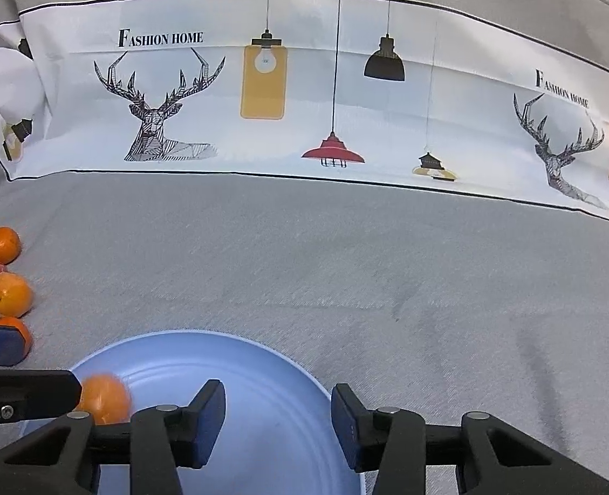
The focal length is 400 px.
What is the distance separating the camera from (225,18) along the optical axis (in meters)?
0.51

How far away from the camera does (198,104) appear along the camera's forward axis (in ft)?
1.80

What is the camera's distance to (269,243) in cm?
38.0

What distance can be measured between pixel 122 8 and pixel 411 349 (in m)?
0.60

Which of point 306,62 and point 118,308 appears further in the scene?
point 306,62

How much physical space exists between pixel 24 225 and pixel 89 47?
30.5cm

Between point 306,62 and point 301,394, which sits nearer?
point 301,394

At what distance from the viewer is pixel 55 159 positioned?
0.50 meters

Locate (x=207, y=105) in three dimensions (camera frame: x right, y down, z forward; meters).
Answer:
(-0.137, -0.209, 0.551)

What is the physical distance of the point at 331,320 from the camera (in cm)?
30.9

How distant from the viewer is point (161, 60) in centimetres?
52.9

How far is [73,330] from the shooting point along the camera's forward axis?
27.6 centimetres

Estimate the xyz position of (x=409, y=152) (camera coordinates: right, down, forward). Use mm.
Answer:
(150, -138, 554)

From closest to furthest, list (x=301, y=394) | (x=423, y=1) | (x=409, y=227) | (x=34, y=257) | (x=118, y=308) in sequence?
(x=301, y=394), (x=118, y=308), (x=34, y=257), (x=409, y=227), (x=423, y=1)

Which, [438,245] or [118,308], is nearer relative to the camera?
[118,308]

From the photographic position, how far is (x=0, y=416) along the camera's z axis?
94 mm

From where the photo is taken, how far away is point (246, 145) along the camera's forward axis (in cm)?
53.8

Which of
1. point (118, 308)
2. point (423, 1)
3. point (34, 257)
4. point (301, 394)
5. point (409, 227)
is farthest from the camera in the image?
point (423, 1)

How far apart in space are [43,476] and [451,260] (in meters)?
0.38

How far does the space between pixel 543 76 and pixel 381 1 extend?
0.903 feet

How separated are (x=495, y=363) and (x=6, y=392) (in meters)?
0.31

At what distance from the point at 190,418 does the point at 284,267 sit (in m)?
0.26

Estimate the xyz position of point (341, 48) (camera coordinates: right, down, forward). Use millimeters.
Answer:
(56, -287, 527)
